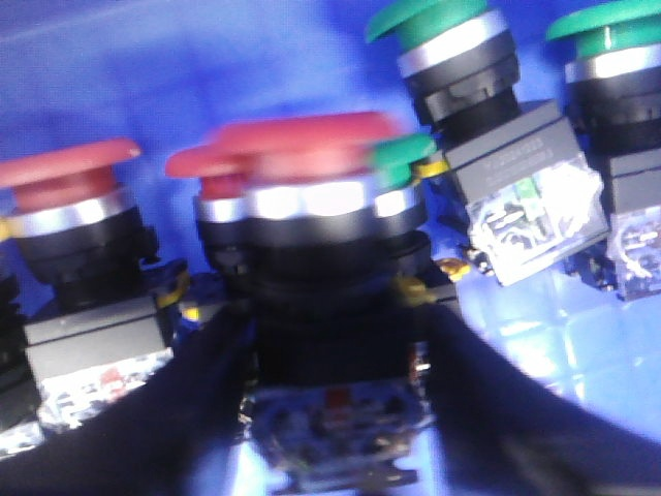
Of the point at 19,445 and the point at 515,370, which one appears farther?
the point at 19,445

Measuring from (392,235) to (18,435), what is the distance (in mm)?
101

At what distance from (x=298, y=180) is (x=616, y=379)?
13.6cm

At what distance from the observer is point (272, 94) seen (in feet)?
0.47

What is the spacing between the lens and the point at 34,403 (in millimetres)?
125

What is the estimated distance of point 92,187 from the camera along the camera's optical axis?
4.63 inches

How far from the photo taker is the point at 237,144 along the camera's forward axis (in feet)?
0.32

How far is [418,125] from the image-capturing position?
5.85 inches

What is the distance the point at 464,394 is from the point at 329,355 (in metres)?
0.03

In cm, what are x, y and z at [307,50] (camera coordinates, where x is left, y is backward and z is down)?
(0.7, -14.3, -4.9)

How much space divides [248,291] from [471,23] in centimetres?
8.0

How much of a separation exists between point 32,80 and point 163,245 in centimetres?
5.6

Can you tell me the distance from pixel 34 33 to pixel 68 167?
0.05m

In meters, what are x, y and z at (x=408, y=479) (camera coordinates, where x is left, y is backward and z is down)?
(-0.016, -0.108, 0.054)

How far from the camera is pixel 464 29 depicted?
0.12 m

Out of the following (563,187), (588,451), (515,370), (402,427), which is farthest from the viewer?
(563,187)

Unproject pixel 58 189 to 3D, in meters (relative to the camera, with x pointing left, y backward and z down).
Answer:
(0.061, -0.115, -0.008)

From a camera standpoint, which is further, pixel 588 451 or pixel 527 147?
pixel 527 147

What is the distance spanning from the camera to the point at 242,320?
111 millimetres

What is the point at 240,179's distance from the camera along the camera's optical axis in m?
0.12

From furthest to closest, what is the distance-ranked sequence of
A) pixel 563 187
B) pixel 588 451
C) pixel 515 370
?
1. pixel 563 187
2. pixel 515 370
3. pixel 588 451

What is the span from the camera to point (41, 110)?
0.458 ft
